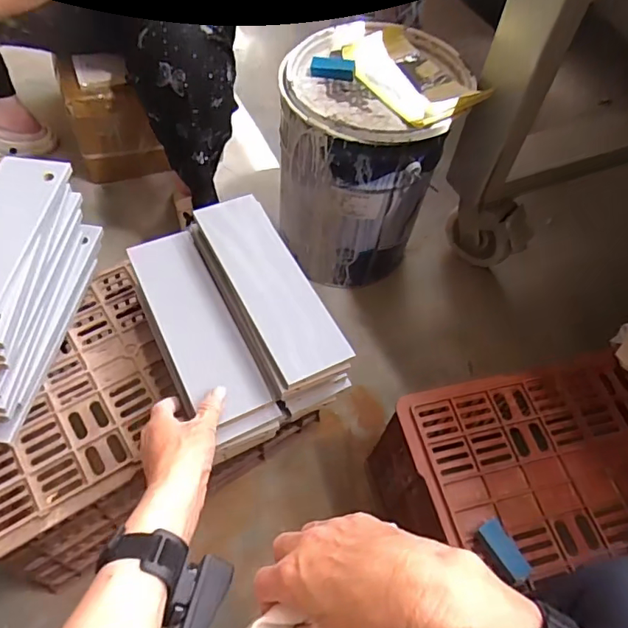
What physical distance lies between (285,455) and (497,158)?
0.586 metres

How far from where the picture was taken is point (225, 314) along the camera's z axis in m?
0.614

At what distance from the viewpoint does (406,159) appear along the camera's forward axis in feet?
2.516

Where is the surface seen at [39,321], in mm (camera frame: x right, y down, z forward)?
(-316, 8, 597)

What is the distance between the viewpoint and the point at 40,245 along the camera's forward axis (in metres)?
0.596

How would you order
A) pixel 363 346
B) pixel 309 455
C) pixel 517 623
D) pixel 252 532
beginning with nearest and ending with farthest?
pixel 517 623 → pixel 252 532 → pixel 309 455 → pixel 363 346

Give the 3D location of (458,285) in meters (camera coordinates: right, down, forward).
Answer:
(0.294, -0.058, 1.059)

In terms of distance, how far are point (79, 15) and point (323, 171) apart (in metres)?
0.592

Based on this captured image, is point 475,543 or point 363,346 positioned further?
point 363,346

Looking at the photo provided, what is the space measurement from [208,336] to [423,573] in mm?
381

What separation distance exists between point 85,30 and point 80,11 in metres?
0.033

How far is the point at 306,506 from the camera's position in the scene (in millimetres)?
812

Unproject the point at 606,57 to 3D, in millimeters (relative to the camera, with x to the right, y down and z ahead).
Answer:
(765, -670, 1357)

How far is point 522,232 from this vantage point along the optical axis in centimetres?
93.4

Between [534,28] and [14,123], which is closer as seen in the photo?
[534,28]

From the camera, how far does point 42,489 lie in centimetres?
56.3

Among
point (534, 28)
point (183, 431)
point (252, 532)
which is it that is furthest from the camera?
point (252, 532)

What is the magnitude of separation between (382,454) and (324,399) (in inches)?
8.15

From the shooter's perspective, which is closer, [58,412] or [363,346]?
[58,412]

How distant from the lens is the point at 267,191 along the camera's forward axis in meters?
1.155

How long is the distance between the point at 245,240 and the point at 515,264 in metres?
0.703

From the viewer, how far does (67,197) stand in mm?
654

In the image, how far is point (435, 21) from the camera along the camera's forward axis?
5.124ft
